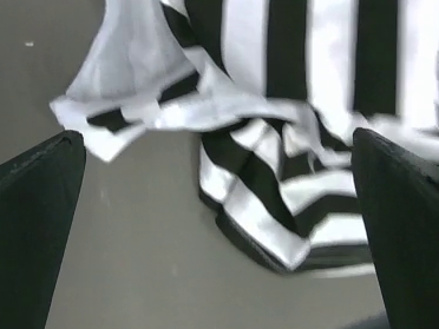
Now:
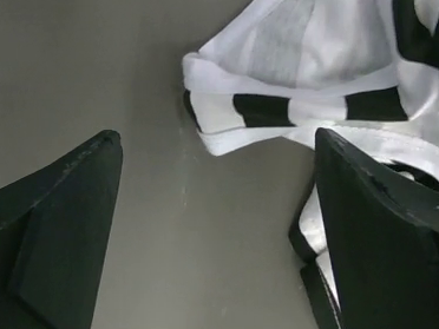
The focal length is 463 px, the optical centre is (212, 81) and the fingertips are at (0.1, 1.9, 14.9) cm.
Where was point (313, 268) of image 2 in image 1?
[223, 214]
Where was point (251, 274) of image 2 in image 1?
[182, 236]
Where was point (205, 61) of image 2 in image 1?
[64, 100]
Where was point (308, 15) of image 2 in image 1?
[130, 38]
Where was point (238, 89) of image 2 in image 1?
[89, 113]
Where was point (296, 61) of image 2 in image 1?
[131, 74]
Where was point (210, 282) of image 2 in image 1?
[152, 253]
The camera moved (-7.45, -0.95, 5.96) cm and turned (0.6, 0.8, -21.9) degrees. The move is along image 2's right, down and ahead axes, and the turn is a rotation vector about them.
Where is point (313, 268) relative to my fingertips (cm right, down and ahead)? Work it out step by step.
Same point in image 1: (223, 214)
Lens distortion: small
Without the rotation = (223, 214) rotated by (-0.6, -0.8, 21.9) degrees = (165, 212)
Disparity in x = 165 - 313 = -148 px
Pixels from centre = 165 - 212 = -47 px
Depth = (focal length * move right - pixels from centre * move ahead) / disparity = (463 * (-7.45) - (-47) * 5.96) / (-148) = (-3449.35 - (-280.12)) / (-148) = -3169.23 / (-148) = 21.4 cm
Right of the camera = (x - centre x) * depth / focal length = (313 - 212) * 21.4 / 463 = 4.7 cm
Down from the camera = (y - centre y) * depth / focal length = (268 - 81) * 21.4 / 463 = 8.6 cm
Offset = (right, down, depth) - fingertips = (4.7, 8.6, 21.4) - (0.1, 1.9, 14.9) = (4.6, 6.7, 6.5) cm
If I closed now, would that point be between the fingertips? no
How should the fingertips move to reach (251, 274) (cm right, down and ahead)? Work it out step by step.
Same point in image 1: (182, 236)
Lens distortion: small
Without the rotation = (182, 236) rotated by (-0.6, -0.8, 21.9) degrees = (119, 218)
Disparity in x = 119 - 251 = -132 px
Pixels from centre = 119 - 212 = -93 px
Depth = (focal length * move right - pixels from centre * move ahead) / disparity = (463 * (-7.45) - (-93) * 5.96) / (-132) = (-3449.35 - (-554.28)) / (-132) = -2895.07 / (-132) = 21.9 cm
Right of the camera = (x - centre x) * depth / focal length = (251 - 212) * 21.9 / 463 = 1.8 cm
Down from the camera = (y - centre y) * depth / focal length = (274 - 81) * 21.9 / 463 = 9.1 cm
Offset = (right, down, depth) - fingertips = (1.8, 9.1, 21.9) - (0.1, 1.9, 14.9) = (1.7, 7.2, 7.0) cm
If I closed now, would that point be between the fingertips? no
